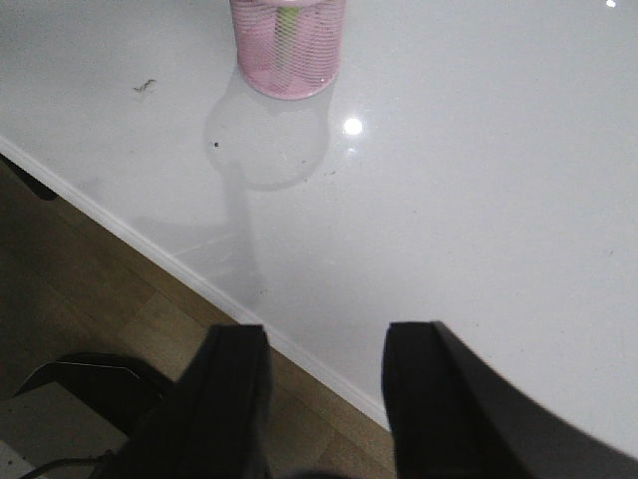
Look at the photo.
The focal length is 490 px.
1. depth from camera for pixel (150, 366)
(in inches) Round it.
Pixel (150, 366) sits about 40 in away.
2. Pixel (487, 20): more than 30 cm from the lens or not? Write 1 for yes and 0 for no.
1
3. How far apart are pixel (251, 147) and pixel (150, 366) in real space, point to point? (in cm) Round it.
Roughly 80 cm in a straight line.
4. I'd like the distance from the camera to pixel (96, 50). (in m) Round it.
Maybe 0.39 m.
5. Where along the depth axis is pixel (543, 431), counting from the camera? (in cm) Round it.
Its depth is about 7 cm.
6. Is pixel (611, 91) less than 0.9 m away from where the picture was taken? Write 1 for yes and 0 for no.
1
